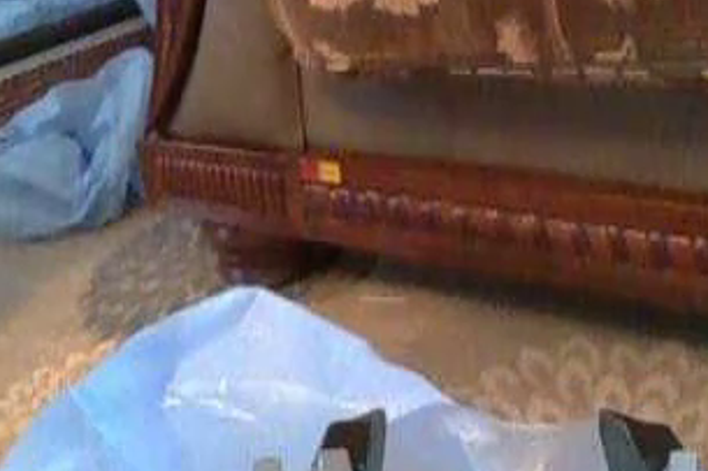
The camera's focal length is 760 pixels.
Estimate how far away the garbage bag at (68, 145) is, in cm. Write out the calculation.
True span ≈ 21.4 cm
Endpoints: (43, 95), (106, 221)
Span in the image = sqrt((106 - 43)^2 + (221 - 95)^2) = 141 px
Depth = focal length * true span / span in the image = 760 * 21.4 / 141 = 115.3 cm
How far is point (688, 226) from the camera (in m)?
0.685
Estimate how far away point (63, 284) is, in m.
1.058
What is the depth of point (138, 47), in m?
1.392
